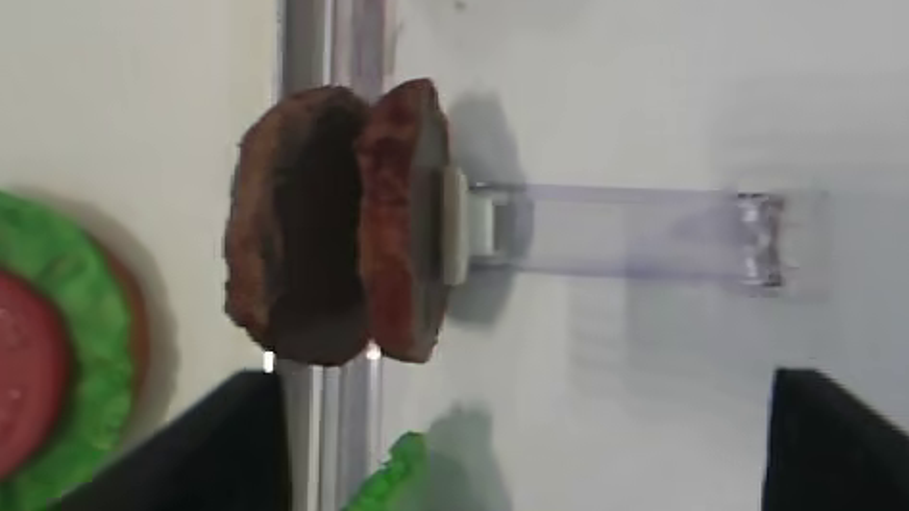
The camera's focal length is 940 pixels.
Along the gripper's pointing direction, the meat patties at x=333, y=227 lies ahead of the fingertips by 0.17 m.
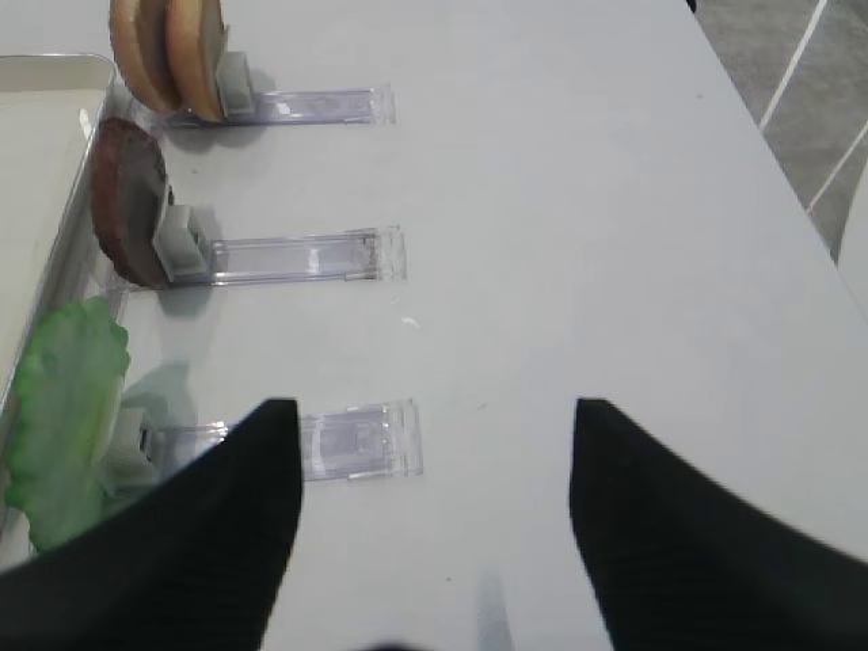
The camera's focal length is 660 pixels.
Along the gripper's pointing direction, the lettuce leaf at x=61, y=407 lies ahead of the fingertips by 0.12 m.
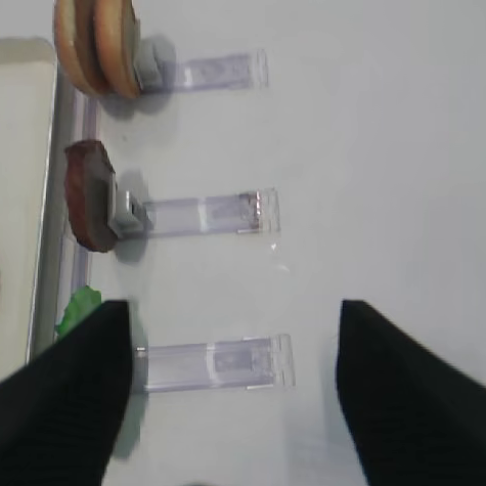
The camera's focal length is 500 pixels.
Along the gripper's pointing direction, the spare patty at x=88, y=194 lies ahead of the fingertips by 0.24 m.
